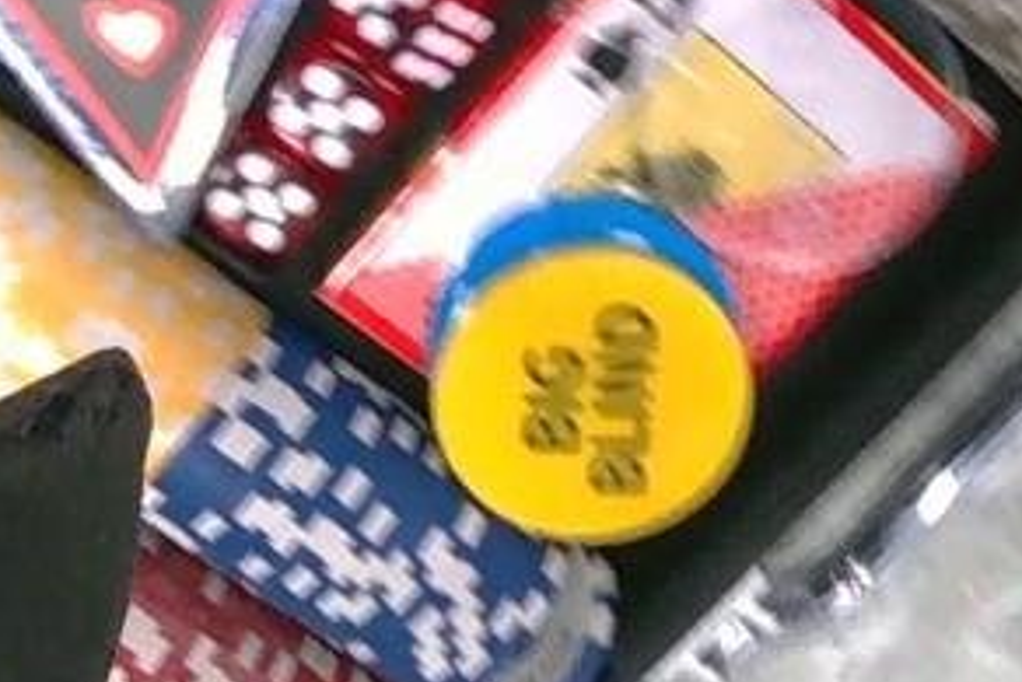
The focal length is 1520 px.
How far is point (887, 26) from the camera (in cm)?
23.5
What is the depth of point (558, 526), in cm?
24.7
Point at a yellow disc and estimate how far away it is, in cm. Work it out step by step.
Location: (596, 382)
Opposite edges: (432, 393), (750, 393)
Apparent size = 750 - 432 = 318 px
Physical size ≈ 5.0 cm
Distance = focal length * physical size / apparent size = 1520 * 5.0 / 318 = 23.9 cm
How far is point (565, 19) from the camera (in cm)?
23.1
